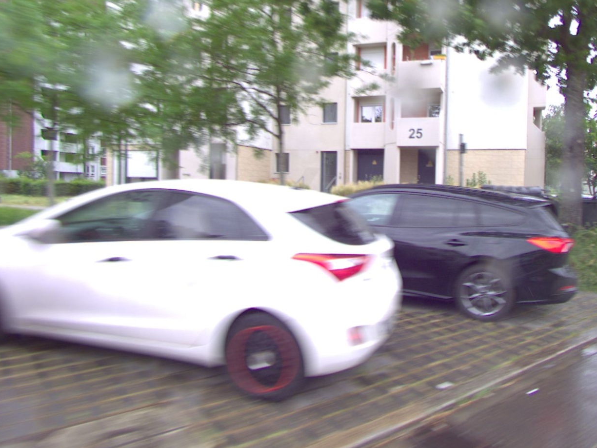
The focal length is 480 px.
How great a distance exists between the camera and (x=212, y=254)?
11.8 ft

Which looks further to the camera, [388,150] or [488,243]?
[388,150]

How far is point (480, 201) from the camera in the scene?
5482 millimetres

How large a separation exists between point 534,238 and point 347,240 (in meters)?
2.80

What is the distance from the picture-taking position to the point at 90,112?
1137 cm

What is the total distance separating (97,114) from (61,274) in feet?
28.7

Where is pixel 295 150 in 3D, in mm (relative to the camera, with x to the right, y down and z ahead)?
(-100, -3951, 27076)

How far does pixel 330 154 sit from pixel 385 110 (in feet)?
14.5

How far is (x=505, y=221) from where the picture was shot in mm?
5313

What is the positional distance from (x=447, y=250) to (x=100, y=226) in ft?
12.0

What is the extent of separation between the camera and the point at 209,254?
360 cm

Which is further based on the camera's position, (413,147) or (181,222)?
(413,147)

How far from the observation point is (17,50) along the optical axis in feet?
19.3

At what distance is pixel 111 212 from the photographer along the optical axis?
3983 millimetres

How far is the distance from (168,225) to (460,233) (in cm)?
322

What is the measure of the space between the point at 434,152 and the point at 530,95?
719 cm

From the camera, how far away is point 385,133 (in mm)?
24225

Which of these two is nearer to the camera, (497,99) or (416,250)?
(416,250)

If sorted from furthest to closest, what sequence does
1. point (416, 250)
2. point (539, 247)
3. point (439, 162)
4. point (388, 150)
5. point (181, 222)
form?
point (388, 150), point (439, 162), point (416, 250), point (539, 247), point (181, 222)

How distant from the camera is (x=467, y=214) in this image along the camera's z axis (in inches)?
217

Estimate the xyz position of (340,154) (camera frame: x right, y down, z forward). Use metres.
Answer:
(2.29, -3.62, 25.91)

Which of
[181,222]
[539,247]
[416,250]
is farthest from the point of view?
[416,250]

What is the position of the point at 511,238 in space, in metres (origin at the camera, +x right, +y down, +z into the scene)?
(2.38, 0.16, 5.22)
